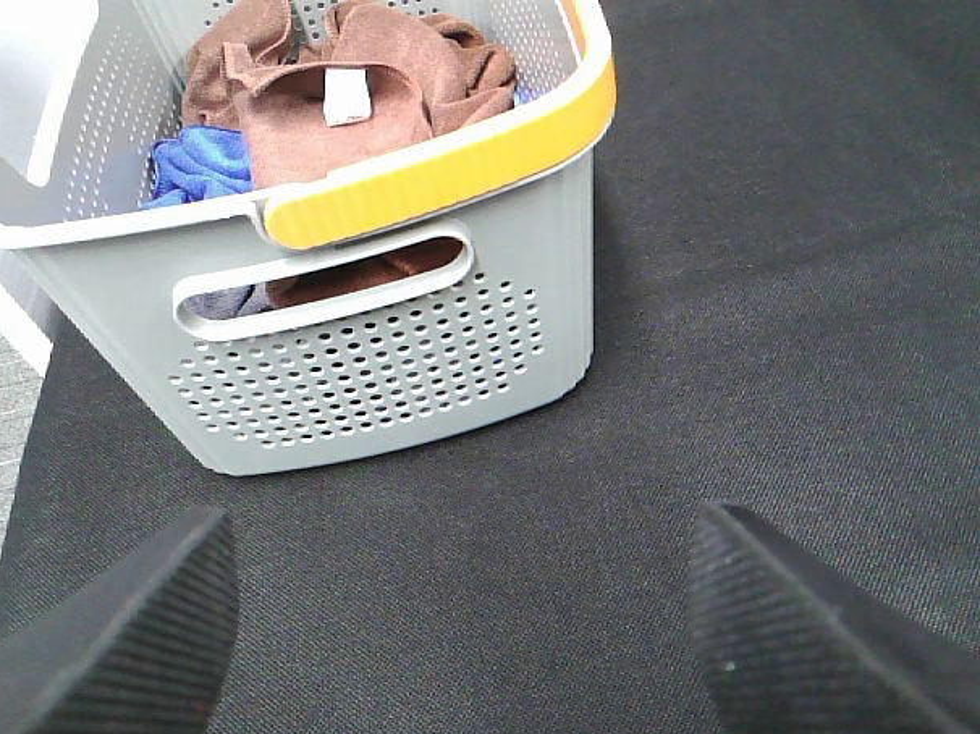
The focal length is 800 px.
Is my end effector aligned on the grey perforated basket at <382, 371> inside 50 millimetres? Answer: nope
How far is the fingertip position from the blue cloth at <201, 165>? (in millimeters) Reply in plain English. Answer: I'd put it at 427 millimetres.
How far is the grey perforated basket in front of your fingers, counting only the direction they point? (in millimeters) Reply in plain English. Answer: 251 millimetres along the approach axis.
